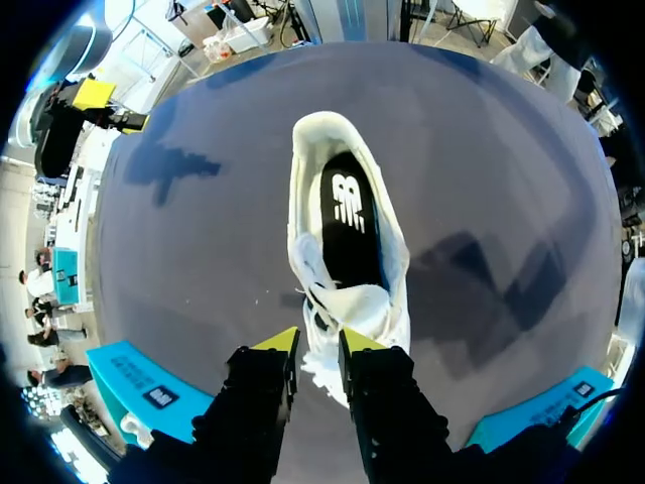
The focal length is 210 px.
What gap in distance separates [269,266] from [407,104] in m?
0.29

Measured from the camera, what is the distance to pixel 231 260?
0.27 m

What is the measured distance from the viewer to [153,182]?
32.0cm

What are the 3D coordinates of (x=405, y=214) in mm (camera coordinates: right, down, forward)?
(95, -37, 225)

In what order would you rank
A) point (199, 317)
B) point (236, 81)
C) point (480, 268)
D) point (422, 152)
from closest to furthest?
point (480, 268) → point (422, 152) → point (199, 317) → point (236, 81)

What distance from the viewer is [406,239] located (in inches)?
8.77

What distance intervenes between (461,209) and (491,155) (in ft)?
0.34

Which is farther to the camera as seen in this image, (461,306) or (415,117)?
(415,117)

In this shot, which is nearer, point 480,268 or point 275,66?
point 480,268

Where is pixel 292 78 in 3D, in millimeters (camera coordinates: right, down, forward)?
(-46, -279, 269)

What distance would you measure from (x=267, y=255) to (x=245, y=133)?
190 millimetres

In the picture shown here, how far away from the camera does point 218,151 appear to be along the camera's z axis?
0.28m

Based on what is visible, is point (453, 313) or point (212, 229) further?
point (212, 229)

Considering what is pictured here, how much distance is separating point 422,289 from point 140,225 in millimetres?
504

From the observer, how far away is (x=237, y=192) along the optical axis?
0.887 ft

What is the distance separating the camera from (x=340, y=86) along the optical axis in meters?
0.25

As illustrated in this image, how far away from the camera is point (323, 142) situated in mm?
155

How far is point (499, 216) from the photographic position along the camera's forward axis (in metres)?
0.20

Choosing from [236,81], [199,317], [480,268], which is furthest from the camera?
[236,81]

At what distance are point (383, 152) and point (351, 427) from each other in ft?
1.20

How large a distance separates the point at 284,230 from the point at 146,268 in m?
0.30

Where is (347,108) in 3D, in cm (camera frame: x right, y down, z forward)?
(3.6, -19.0, 24.7)

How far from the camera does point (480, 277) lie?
0.20 m
